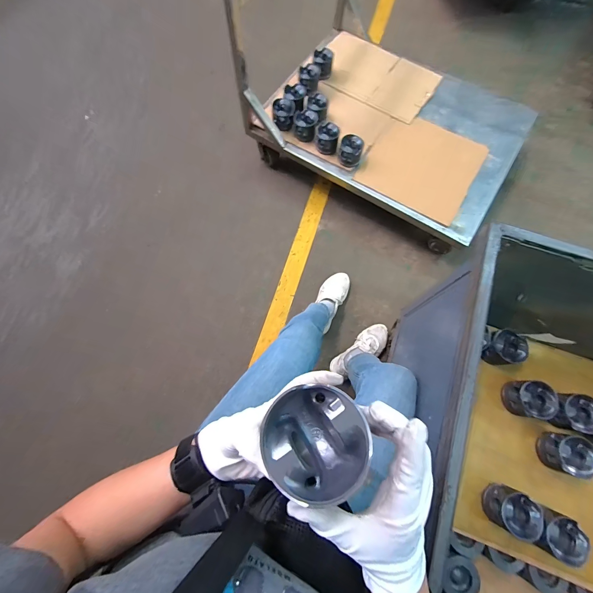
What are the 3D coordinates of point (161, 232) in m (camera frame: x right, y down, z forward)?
(-0.564, -0.266, 1.198)

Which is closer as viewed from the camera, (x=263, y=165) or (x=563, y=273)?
(x=563, y=273)

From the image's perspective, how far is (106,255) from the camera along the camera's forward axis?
3.945ft

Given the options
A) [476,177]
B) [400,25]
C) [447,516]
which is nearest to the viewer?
[447,516]

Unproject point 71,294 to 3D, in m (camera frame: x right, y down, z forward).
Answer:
(-0.936, -0.008, 1.195)

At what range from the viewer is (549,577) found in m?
0.653

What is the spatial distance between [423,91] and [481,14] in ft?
4.417

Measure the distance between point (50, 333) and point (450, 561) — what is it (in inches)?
60.97

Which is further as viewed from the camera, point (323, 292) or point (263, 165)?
point (263, 165)

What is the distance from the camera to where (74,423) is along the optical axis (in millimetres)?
1012

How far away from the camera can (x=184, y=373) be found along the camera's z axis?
3.641ft

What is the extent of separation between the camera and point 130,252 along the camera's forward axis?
120.5 cm

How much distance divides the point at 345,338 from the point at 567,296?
27.26 inches

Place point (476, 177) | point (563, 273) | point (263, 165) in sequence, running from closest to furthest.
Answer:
1. point (563, 273)
2. point (476, 177)
3. point (263, 165)

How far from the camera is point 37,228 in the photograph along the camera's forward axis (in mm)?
1337

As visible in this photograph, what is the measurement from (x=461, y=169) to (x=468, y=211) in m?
0.158

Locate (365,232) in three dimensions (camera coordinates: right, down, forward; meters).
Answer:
(0.305, -0.286, 1.277)

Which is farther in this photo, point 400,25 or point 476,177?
point 400,25

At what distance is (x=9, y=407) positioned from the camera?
104.2 centimetres

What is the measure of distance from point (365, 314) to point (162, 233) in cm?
89.8

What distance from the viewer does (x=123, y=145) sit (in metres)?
1.403

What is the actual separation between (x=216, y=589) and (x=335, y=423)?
0.139 metres

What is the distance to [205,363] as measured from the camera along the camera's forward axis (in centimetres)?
111.6
